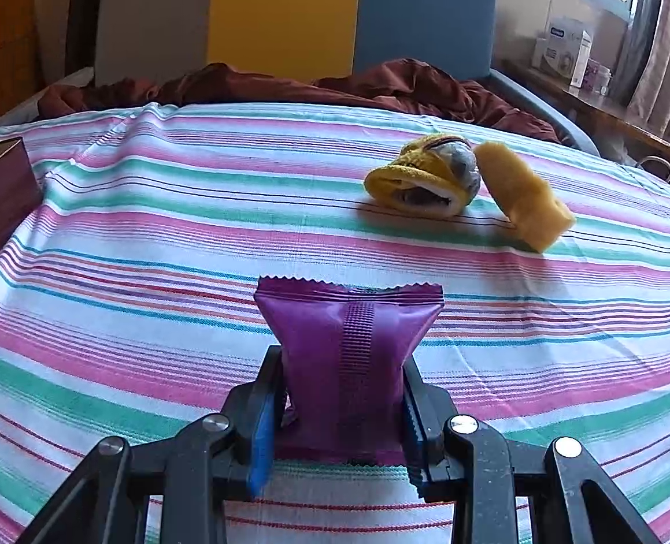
The point at <192, 19> — depth, in cm? Answer: The range from the camera to the point at <192, 19> is 68.8 centimeters.
Please tell me the depth of the point at <539, 118> as seen from the camera. Use cm. Answer: In camera coordinates, the point at <539, 118> has a depth of 59.5 centimeters.
What's the range from the camera to the point at <544, 390>, in cm? Answer: The estimated depth of the point at <544, 390> from the camera is 13.5 centimeters.
Distance of the point at <217, 349> from the lens, in cm? Answer: The point at <217, 349> lies at roughly 13.8 centimeters from the camera.
Does the point at <344, 163> or the point at <538, 515> sit farther from the camera? Answer: Between the point at <344, 163> and the point at <538, 515>, the more distant from the lens is the point at <344, 163>.
I'd like the distance from the camera to the point at <274, 510>. Use cm. Answer: Measured from the camera, the point at <274, 510> is 9.4 centimeters away.
